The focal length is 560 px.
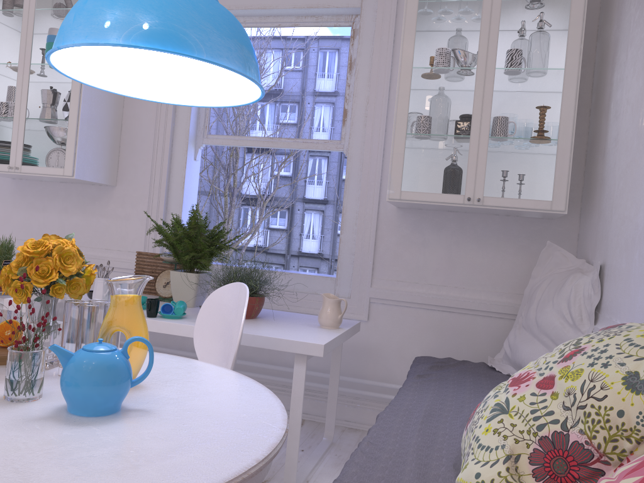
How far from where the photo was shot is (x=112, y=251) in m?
3.56

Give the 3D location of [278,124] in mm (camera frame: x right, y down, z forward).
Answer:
(-270, -725, 3445)

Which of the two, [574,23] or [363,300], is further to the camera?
[363,300]

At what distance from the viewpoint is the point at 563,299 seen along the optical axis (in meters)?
2.42

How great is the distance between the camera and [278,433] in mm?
1118

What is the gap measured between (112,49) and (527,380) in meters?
1.45

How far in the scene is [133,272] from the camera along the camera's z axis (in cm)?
351

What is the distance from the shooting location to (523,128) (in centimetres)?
256

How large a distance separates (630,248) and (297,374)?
1.29 metres

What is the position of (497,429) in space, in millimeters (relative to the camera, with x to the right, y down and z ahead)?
(344, 369, 1096)

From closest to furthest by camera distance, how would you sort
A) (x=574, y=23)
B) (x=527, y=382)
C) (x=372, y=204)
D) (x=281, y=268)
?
(x=527, y=382) → (x=574, y=23) → (x=372, y=204) → (x=281, y=268)

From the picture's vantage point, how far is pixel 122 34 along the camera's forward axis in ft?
4.11

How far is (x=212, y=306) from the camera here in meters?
2.08

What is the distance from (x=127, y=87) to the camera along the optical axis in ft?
5.68

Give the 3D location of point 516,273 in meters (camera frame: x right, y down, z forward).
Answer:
(1.02, 0.17, 2.93)

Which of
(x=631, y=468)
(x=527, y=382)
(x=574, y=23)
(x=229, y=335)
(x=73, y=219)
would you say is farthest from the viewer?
(x=73, y=219)

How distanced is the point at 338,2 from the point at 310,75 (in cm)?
44

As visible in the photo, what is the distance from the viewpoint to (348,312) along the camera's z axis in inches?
124

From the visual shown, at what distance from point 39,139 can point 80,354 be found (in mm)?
2557

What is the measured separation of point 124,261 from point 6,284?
7.24 ft

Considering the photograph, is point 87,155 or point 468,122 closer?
point 468,122

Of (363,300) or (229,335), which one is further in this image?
(363,300)

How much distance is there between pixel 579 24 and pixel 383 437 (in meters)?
2.04
